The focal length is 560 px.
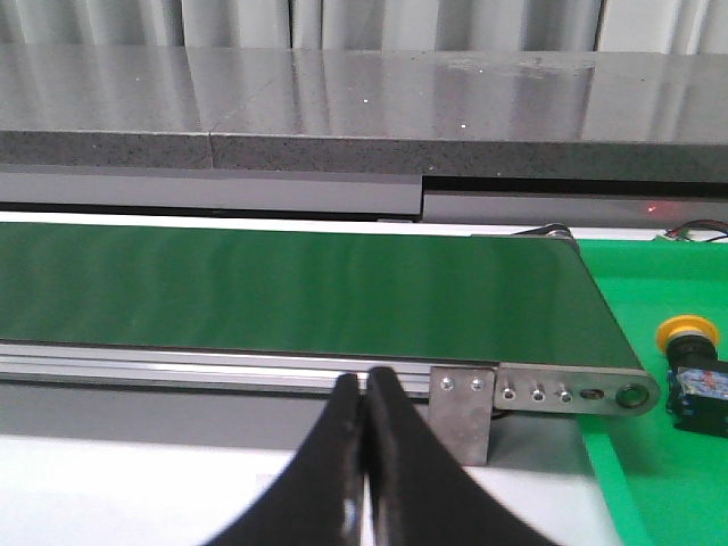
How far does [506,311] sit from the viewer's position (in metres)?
0.328

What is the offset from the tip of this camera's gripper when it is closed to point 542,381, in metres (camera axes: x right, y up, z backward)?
(0.087, -0.029, -0.165)

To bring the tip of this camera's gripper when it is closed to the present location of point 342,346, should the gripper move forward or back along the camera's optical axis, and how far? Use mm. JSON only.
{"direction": "forward", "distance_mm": 185}

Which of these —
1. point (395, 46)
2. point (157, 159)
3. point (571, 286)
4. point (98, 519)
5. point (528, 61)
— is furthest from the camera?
point (395, 46)

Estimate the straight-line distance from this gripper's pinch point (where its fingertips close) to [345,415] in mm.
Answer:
26

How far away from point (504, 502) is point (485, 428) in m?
0.038

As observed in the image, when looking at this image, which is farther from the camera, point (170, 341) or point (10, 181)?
point (10, 181)

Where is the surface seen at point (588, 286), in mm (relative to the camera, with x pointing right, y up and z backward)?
(139, -16, -354)

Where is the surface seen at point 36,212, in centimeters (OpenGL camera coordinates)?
(-36.5, 5.4, -61.8)

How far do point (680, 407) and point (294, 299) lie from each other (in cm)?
23.6

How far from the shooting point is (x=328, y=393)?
12.24 inches

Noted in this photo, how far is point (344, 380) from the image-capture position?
0.108 meters

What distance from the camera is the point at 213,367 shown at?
12.23 inches

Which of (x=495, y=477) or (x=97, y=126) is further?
(x=97, y=126)

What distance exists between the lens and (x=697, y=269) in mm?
469

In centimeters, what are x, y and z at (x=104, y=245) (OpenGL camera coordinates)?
(-19.3, 1.2, -41.0)

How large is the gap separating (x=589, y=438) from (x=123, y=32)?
104.4cm

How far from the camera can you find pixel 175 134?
552 millimetres

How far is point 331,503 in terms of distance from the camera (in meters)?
0.070

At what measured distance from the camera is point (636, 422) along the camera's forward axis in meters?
0.334

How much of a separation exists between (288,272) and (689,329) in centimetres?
26.7

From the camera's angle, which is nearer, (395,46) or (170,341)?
(170,341)

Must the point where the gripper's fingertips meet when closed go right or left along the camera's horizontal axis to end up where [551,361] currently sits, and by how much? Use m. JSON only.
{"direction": "right", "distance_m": 0.093}

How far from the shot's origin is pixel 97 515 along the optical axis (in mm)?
291

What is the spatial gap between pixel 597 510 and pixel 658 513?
2.8 cm

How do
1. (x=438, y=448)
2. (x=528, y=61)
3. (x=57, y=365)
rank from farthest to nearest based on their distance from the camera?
1. (x=528, y=61)
2. (x=57, y=365)
3. (x=438, y=448)

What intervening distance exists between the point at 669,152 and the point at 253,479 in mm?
458
